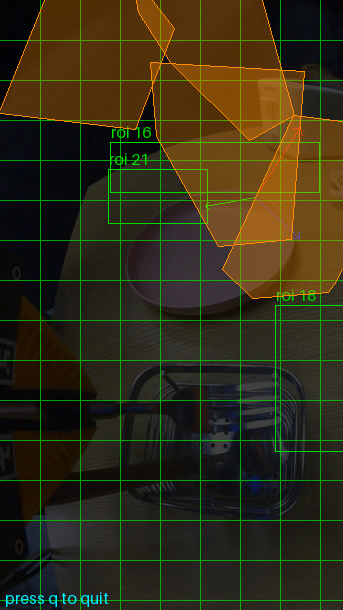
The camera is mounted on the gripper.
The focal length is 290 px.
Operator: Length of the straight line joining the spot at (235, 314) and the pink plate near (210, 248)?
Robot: 0.102 meters
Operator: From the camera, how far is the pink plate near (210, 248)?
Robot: 0.348 meters
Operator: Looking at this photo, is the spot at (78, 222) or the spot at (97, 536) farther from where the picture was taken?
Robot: The spot at (78, 222)
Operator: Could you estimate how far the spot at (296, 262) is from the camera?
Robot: 0.303 meters
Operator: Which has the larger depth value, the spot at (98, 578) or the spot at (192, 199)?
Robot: The spot at (192, 199)
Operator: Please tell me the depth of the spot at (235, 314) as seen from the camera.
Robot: 0.286 meters
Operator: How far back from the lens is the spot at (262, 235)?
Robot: 0.331 meters
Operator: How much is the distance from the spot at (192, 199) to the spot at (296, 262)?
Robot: 0.178 meters
